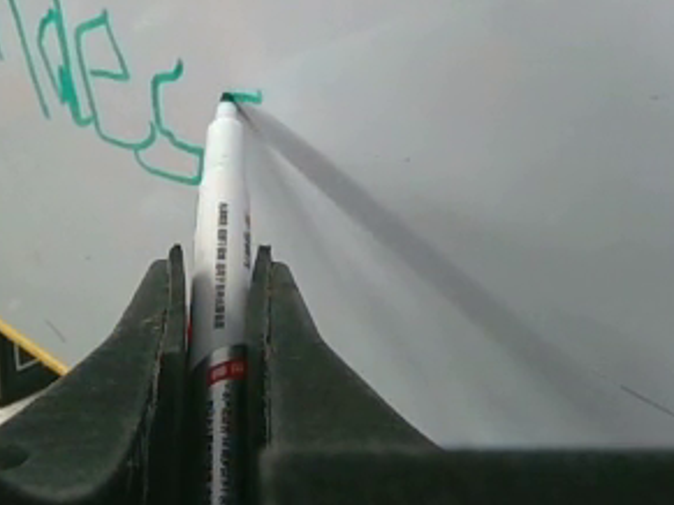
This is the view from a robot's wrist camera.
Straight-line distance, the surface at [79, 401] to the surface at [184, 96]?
13.0 cm.
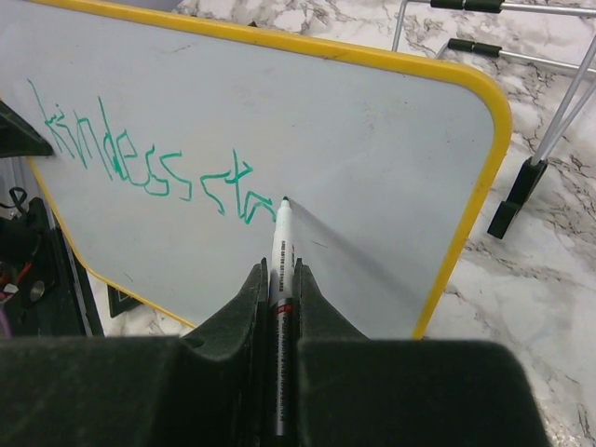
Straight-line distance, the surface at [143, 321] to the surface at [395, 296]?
34.5 cm.
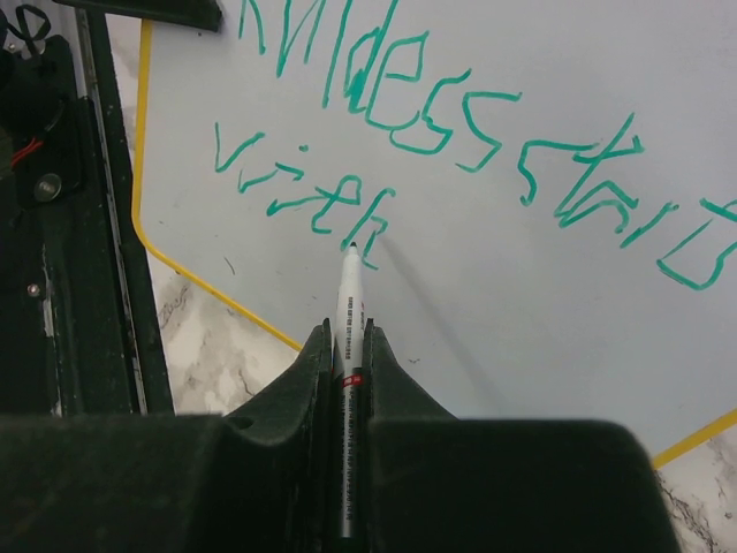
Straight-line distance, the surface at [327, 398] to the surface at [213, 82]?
19.1 cm.
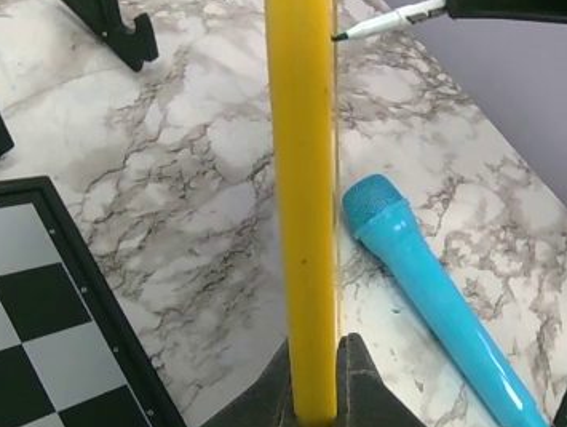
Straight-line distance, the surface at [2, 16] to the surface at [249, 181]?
19.1 cm.
